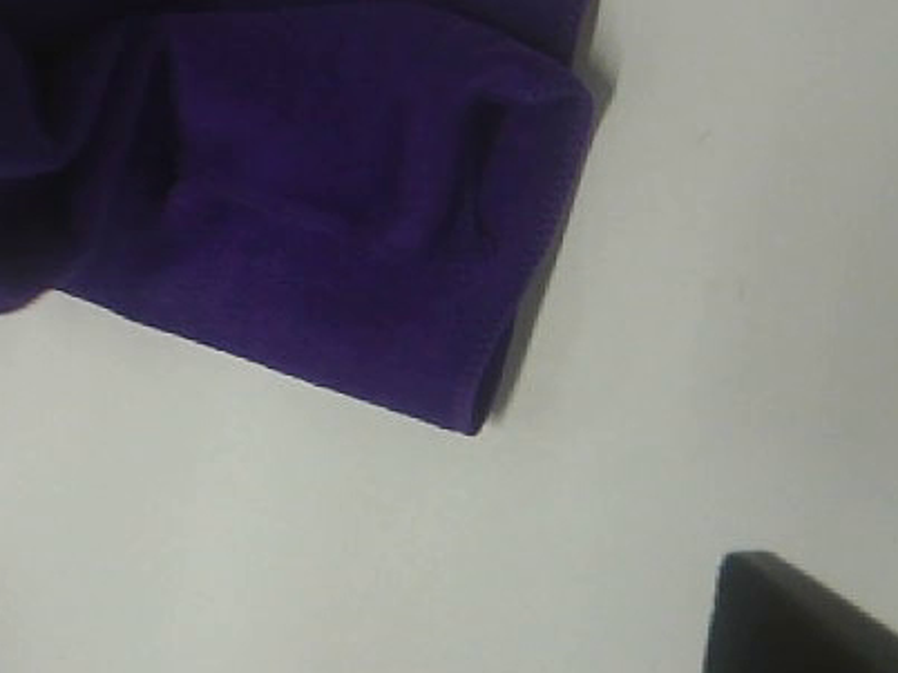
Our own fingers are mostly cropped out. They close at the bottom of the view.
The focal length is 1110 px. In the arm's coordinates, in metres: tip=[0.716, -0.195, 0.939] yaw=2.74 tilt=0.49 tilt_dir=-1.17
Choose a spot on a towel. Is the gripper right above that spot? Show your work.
Towel: pixel (186, 148)
Going straight down, the gripper lands at: (575, 450)
Gap right in the image ≈ -0.109 m
Gap up in the image ≈ 0.083 m
Image right, in the arm's axes = (cos(yaw), sin(yaw)) = (cos(2.74), sin(2.74)) = (-0.920, 0.391)
Image up, in the arm's axes = (-sin(yaw), cos(yaw)) = (-0.391, -0.920)
Move = gap right × image right + gap up × image up = -0.109 × (-0.920, 0.391) + 0.083 × (-0.391, -0.920) = (0.068, -0.119) m
New position = tip + move = (0.716, -0.195) + (0.068, -0.119) = (0.784, -0.314) m
Length of the move = √(0.068² + (-0.119)²) = 0.137 m
Lined up (within 0.02 m)? 0.137 ≥ 0.02, so no
